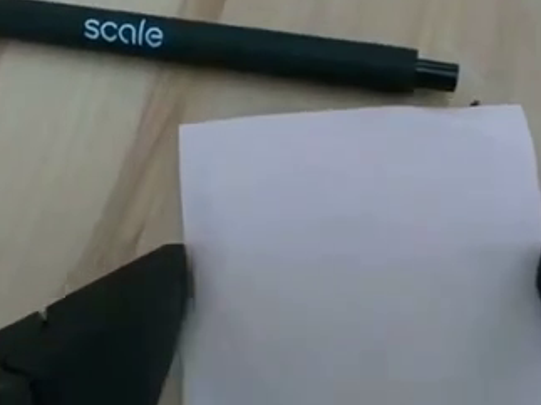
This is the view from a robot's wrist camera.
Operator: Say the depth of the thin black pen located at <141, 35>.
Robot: ~111 millimeters
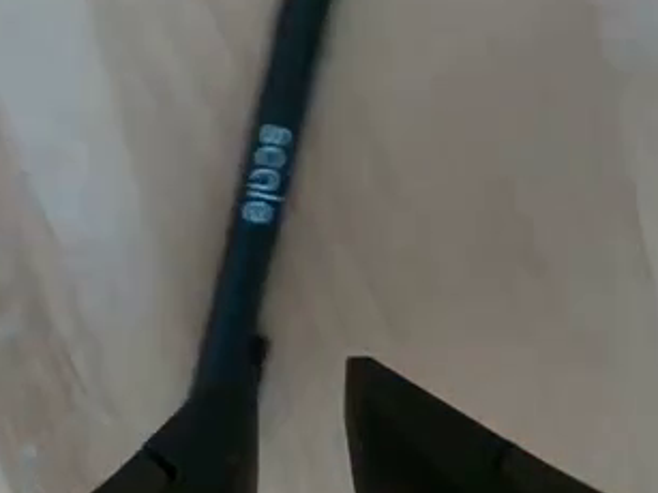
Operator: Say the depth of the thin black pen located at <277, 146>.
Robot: ~133 millimeters
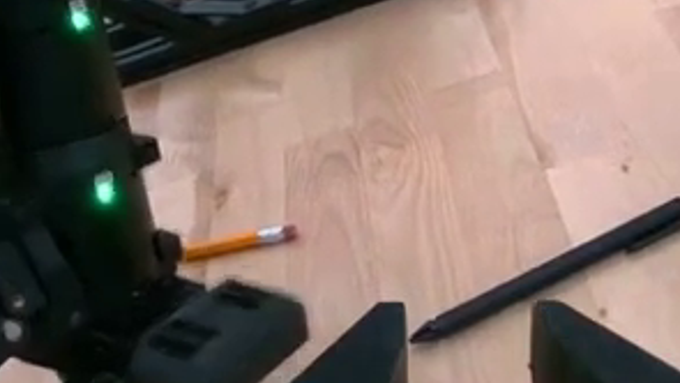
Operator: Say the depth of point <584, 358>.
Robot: ~81 millimeters
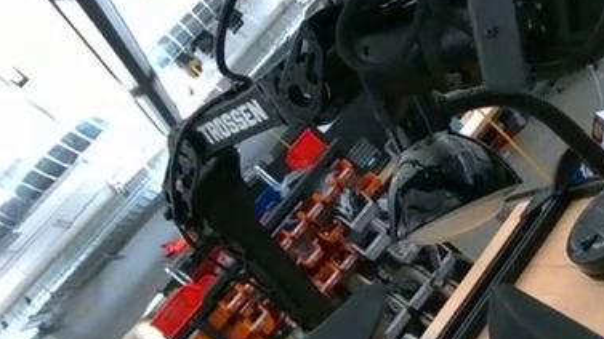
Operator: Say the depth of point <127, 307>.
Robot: ~4506 millimeters
